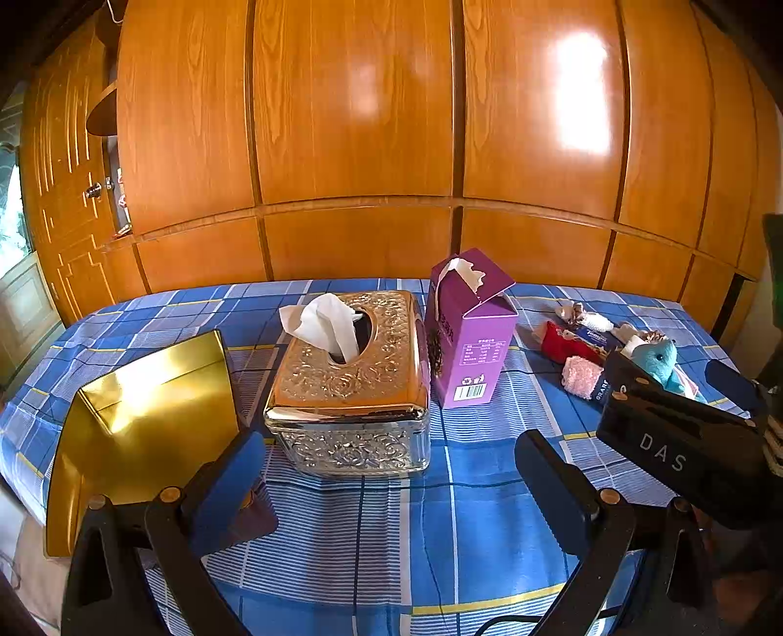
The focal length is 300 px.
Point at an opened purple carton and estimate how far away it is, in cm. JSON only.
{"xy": [468, 332], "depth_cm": 25.9}
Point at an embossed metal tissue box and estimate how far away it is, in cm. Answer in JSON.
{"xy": [350, 386], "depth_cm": 20.4}
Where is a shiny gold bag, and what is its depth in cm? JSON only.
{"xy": [142, 421], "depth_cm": 29.1}
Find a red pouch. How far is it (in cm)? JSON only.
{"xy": [563, 342], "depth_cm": 37.3}
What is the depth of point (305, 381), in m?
0.212
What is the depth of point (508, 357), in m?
0.385
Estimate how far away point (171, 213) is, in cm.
50.2
